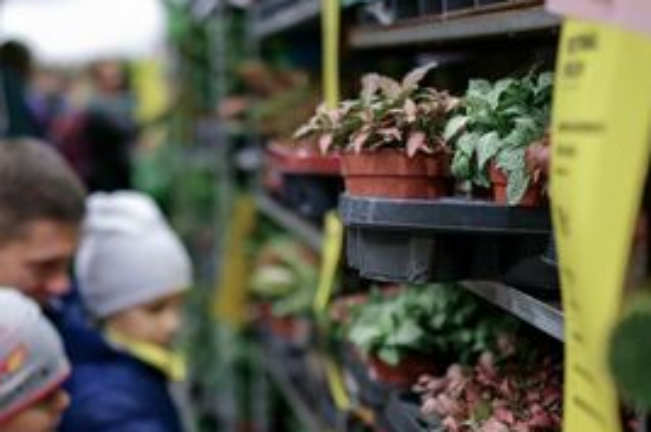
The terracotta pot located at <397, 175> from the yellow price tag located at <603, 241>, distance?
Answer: 0.67 m
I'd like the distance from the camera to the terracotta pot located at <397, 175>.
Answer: 2.22 m
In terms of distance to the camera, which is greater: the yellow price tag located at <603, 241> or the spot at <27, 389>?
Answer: the spot at <27, 389>
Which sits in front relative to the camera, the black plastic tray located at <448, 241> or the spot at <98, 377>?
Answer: the black plastic tray located at <448, 241>
